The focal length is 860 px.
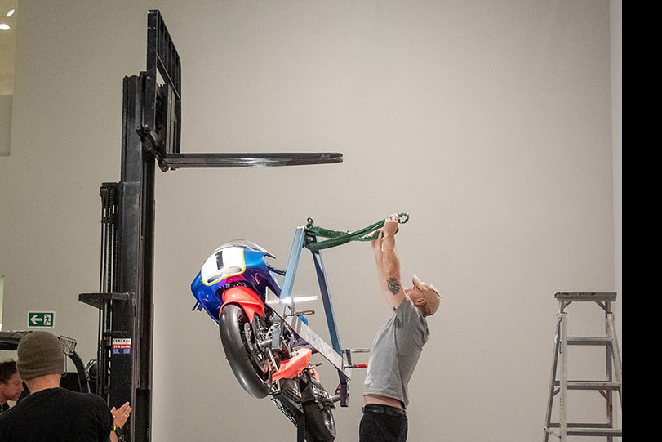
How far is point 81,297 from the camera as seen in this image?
14.9 feet

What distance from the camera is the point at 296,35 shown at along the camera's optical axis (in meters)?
8.98

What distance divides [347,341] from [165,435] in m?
2.04

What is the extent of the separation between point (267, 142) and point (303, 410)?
14.6ft

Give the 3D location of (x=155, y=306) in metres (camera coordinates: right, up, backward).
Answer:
(-1.81, -0.88, -8.71)

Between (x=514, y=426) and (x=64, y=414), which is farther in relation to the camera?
(x=514, y=426)

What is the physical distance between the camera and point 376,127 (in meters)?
8.78

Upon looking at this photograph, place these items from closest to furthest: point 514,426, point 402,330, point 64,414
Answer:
point 64,414 → point 402,330 → point 514,426

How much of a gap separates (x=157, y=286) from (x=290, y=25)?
2.98 meters

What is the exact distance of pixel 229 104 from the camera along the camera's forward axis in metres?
8.86

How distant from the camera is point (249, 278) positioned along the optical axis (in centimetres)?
485

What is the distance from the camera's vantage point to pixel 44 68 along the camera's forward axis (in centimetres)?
905

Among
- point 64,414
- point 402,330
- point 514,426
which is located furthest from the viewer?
point 514,426

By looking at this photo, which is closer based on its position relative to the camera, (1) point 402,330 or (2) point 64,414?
(2) point 64,414

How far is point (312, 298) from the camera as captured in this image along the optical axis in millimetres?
5339

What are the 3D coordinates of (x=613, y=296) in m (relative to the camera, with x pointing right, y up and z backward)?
(1.59, -0.44, -4.97)

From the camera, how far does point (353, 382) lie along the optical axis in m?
8.42

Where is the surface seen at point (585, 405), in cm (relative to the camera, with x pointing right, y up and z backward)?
(251, -183, -856)

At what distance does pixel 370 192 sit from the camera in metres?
8.64

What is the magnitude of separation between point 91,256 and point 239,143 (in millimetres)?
1921

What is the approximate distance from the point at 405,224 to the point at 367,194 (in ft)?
1.55

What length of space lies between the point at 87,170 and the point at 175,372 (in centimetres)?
231
